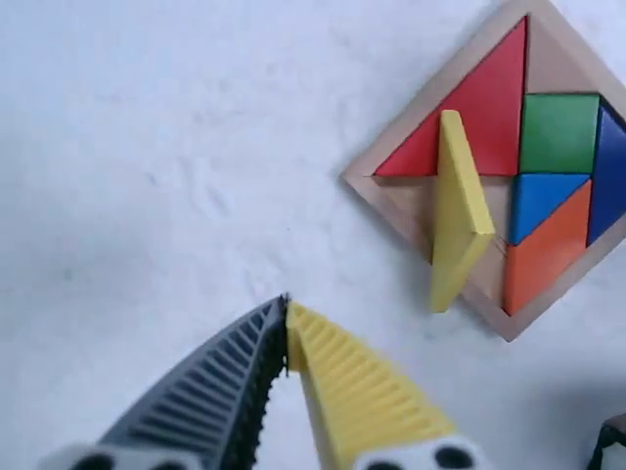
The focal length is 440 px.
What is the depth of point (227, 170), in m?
0.219
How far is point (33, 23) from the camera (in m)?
0.208
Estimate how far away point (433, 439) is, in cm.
8.0
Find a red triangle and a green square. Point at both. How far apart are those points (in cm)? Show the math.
Red triangle: pixel (469, 121), depth ≈ 20.5 cm
Green square: pixel (558, 132), depth ≈ 20.3 cm
Offset across the image ≈ 4.0 cm
Depth offset = 20.5 - 20.3 = 0.2 cm
Straight-line distance = sqrt(offset across the image^2 + depth offset^2) = sqrt(4.0^2 + 0.2^2) = 4.0 cm
